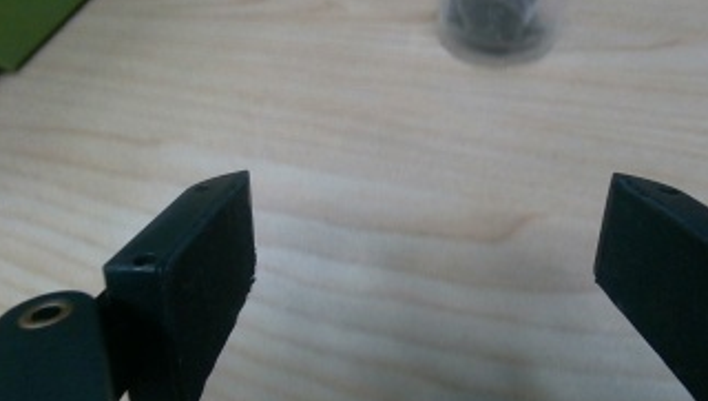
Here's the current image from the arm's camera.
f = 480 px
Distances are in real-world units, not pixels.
<question>Please compute the straight-line distance between pixel (5, 211) and pixel (98, 249). Use a full sentence.</question>
<answer>From pixel (5, 211) to pixel (98, 249) it is 4.2 cm.</answer>
<question>Please compute the straight-line distance between pixel (479, 289) and pixel (180, 58). Use a full sentence.</question>
<answer>From pixel (479, 289) to pixel (180, 58) it is 15.7 cm.</answer>
<question>Please compute the straight-line distance between pixel (479, 297) and pixel (319, 309). Use a full sentence.</question>
<answer>From pixel (479, 297) to pixel (319, 309) it is 4.5 cm.</answer>
<question>Guess how far pixel (180, 58) is from the lens. Use a full sentence.</question>
<answer>Judging by eye, pixel (180, 58) is 20.8 cm from the camera.</answer>
<question>I'm trying to figure out if pixel (5, 211) or pixel (319, 309) is closer to the camera. Which? Use a full sentence.</question>
<answer>Between pixel (5, 211) and pixel (319, 309), the one that comes first in depth is pixel (319, 309).</answer>
<question>Give me the depth of pixel (98, 249). Use a full sentence.</question>
<answer>In camera coordinates, pixel (98, 249) has a depth of 15.7 cm.</answer>
<question>How much distance separates the camera from pixel (346, 240)? Use a full sentence.</question>
<answer>The picture puts pixel (346, 240) at a depth of 14.9 cm.</answer>
